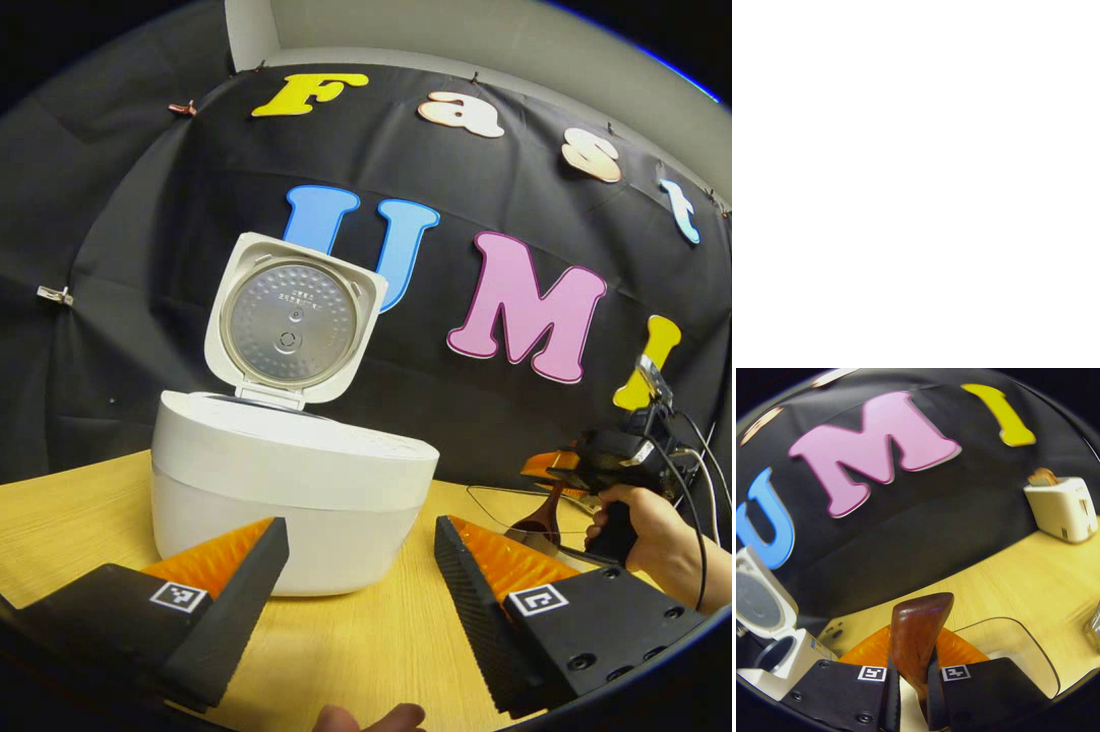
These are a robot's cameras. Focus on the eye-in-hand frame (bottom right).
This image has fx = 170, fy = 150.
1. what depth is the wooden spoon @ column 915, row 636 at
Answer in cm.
The wooden spoon @ column 915, row 636 appears at a camera distance of 7.1cm.
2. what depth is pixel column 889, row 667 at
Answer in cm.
Pixel column 889, row 667 appears at a camera distance of 6.3cm.
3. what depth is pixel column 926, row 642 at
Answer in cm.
Pixel column 926, row 642 appears at a camera distance of 7.1cm.
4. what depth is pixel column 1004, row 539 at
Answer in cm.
Pixel column 1004, row 539 appears at a camera distance of 47.4cm.
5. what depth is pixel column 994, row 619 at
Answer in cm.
Pixel column 994, row 619 appears at a camera distance of 25.4cm.
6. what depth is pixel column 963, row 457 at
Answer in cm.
Pixel column 963, row 457 appears at a camera distance of 32.8cm.
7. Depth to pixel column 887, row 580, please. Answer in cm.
Pixel column 887, row 580 appears at a camera distance of 49.9cm.
